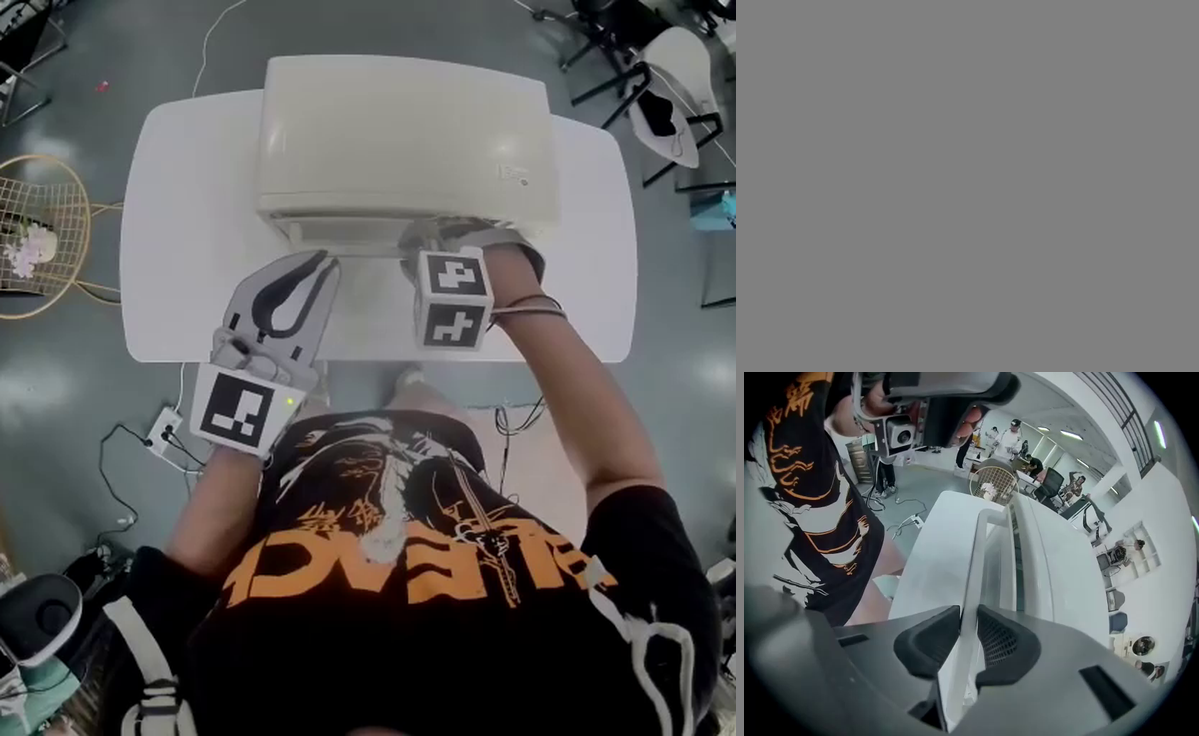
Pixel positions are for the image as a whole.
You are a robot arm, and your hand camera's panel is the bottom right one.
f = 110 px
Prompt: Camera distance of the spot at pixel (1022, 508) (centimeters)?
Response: Approx. 15.1 cm

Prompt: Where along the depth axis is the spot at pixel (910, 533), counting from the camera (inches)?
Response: Approx. 45.3 in

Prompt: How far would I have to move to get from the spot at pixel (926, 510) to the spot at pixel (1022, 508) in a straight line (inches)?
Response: Approx. 59.1 in

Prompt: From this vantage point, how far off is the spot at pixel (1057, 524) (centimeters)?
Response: Approx. 16.7 cm

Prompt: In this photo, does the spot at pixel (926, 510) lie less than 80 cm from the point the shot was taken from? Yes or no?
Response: No

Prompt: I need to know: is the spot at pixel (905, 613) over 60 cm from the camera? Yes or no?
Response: No

